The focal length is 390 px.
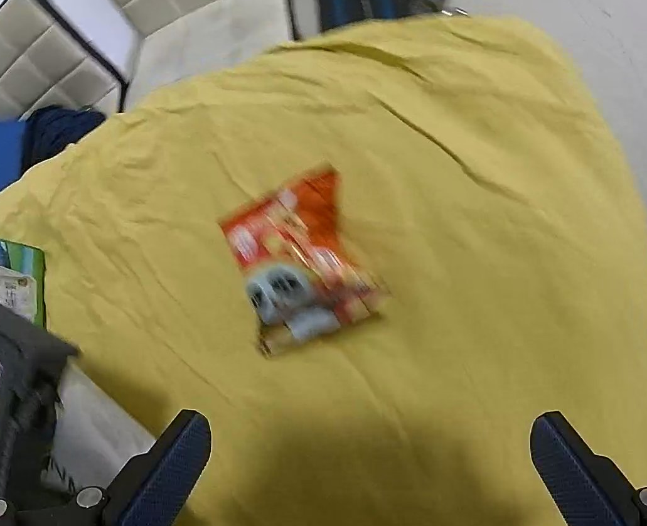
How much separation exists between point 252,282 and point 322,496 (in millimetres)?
126

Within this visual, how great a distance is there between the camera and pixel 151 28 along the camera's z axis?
779 millimetres

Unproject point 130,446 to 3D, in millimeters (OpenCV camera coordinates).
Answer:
(-85, 75, 138)

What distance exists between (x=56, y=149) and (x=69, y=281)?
2.156 feet

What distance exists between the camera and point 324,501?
190 millimetres

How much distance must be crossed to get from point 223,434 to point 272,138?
0.189m

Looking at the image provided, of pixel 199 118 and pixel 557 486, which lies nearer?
pixel 557 486

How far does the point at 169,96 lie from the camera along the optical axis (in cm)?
28.7

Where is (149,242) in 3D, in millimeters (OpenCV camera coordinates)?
(-126, -17, 260)

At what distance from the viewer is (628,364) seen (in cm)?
15.3

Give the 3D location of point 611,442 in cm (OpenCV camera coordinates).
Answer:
(15.2, 9.3, 14.7)

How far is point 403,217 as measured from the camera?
20.6 cm

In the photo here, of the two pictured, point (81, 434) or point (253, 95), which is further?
point (253, 95)

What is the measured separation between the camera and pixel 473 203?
195 millimetres

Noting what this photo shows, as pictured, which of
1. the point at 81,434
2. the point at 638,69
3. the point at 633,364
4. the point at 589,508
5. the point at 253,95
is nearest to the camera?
the point at 589,508

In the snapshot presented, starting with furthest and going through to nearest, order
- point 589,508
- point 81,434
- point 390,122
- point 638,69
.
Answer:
point 638,69, point 390,122, point 81,434, point 589,508

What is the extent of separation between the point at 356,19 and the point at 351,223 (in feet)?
3.429

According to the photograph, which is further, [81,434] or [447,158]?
[447,158]

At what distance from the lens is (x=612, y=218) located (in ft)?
0.564

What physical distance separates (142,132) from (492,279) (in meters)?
0.282

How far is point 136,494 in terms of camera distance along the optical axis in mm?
68

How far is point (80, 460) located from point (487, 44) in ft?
1.075

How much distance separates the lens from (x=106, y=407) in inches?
5.39
